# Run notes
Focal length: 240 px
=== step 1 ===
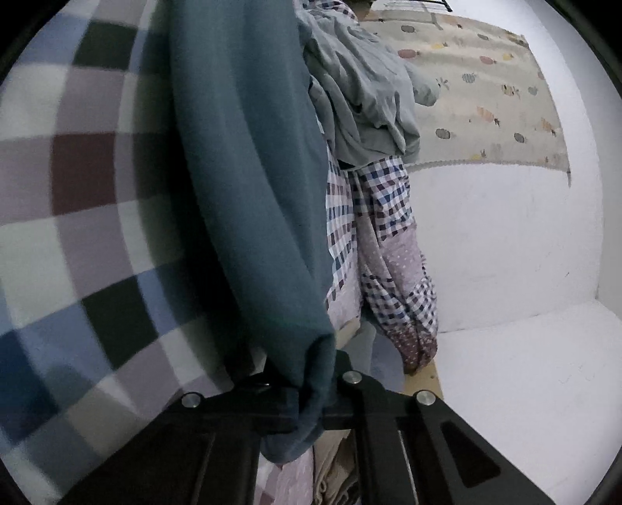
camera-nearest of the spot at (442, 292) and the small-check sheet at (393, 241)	The small-check sheet at (393, 241).
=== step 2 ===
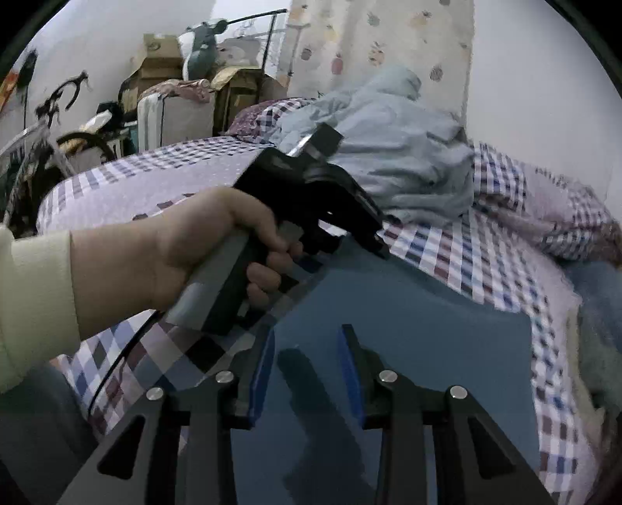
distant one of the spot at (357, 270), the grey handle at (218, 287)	The spot at (357, 270).
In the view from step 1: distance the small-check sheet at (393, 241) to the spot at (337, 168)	39.1 centimeters.
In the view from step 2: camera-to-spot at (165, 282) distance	13.0 centimeters.
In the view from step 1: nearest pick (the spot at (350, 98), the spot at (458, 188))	The spot at (350, 98).
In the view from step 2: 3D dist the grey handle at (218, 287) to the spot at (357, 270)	13.6 centimeters.
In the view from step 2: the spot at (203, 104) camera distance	100.7 centimeters.
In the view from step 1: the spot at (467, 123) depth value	95.5 centimeters.
